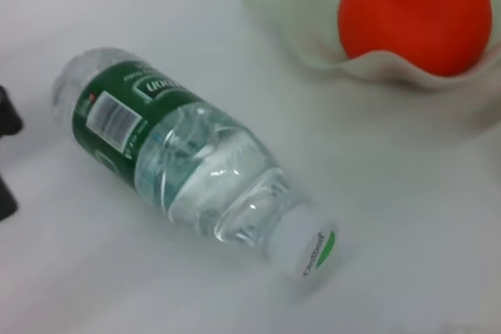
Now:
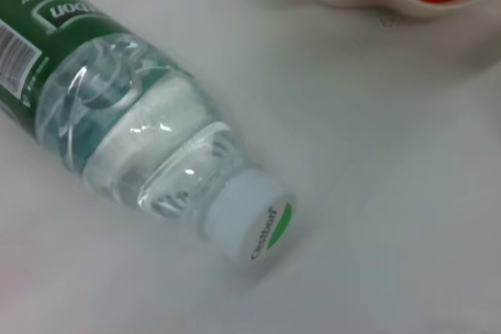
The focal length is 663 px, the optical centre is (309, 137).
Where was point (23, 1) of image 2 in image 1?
[125, 79]
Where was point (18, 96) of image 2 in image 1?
[121, 150]
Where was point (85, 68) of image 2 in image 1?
[175, 128]
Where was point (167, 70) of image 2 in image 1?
[237, 130]
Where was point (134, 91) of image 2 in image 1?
[211, 145]
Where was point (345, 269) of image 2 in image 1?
[377, 288]
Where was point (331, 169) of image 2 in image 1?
[363, 209]
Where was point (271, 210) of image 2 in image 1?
[320, 235]
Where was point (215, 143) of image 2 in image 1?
[273, 185]
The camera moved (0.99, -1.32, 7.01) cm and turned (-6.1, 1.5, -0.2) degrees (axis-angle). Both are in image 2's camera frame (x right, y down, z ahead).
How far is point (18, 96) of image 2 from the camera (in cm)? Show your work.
In image 1: (121, 150)
Lens distortion: small
Corrected for the turn = (121, 150) rotated by (6.1, -1.5, 0.2) degrees = (101, 78)
Disparity in x = 101 - 18 = 83 px
Pixels from centre = 101 - 309 = -208 px
Depth = (focal length × move right - pixels from centre × move ahead) / disparity = (663 × 0.99 - (-208) × 7.01) / 83 = (656.37 - (-1458.08)) / 83 = 2114.45 / 83 = 25.5 cm
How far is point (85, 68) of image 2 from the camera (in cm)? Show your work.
In image 1: (175, 128)
Lens distortion: small
Corrected for the turn = (175, 128) rotated by (6.1, -1.5, 0.2) degrees = (156, 56)
Disparity in x = 156 - 85 = 71 px
Pixels from centre = 156 - 309 = -153 px
Depth = (focal length × move right - pixels from centre × move ahead) / disparity = (663 × 0.99 - (-153) × 7.01) / 71 = (656.37 - (-1072.53)) / 71 = 1728.9 / 71 = 24.4 cm
